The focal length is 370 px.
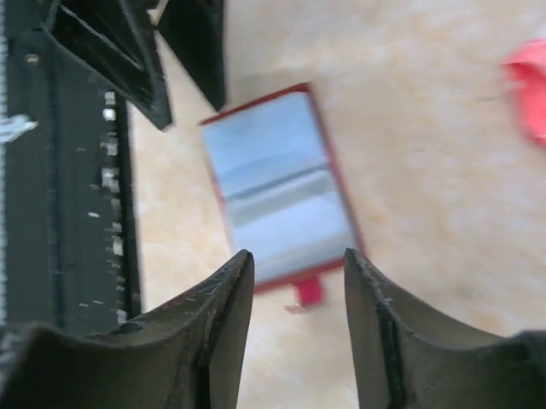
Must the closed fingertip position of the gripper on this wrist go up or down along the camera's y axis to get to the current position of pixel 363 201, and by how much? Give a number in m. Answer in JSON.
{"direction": "up", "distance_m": 0.024}

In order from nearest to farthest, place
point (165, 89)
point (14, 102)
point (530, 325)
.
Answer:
1. point (165, 89)
2. point (530, 325)
3. point (14, 102)

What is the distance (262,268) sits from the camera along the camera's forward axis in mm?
296

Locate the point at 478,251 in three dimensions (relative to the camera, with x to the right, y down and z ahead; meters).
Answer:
(0.157, 0.036, 0.268)

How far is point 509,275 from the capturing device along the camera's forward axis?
26.0cm

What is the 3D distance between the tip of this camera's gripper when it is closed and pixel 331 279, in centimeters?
15.3

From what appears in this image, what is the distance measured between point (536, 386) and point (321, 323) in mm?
266

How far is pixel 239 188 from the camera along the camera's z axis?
308 millimetres

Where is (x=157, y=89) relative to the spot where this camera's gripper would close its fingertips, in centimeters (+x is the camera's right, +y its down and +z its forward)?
(-7.4, -8.5, 6.2)

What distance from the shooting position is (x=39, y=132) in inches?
14.64

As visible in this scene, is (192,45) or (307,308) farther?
(307,308)

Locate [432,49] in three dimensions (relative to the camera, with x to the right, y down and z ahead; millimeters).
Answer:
(134, -130, 297)

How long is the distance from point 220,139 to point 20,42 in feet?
0.80

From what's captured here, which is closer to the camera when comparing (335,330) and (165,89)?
(165,89)

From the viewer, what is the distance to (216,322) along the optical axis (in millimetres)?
99

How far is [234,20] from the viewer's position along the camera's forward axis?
34.5 centimetres

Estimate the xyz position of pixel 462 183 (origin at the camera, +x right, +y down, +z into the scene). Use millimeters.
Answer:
(150, -17, 277)

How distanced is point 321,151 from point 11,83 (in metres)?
0.32

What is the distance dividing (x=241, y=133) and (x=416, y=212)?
157 millimetres

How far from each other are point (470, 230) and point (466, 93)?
112 mm

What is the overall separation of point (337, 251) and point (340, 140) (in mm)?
94

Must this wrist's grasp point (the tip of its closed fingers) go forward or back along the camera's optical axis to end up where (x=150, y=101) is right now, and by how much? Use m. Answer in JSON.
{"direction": "forward", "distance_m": 0.067}

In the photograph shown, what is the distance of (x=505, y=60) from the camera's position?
0.28 meters

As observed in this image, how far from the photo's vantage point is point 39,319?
345mm

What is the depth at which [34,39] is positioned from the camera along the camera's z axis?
388mm

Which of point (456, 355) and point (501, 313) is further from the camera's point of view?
point (501, 313)

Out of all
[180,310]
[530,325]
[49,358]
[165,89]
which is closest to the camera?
[49,358]
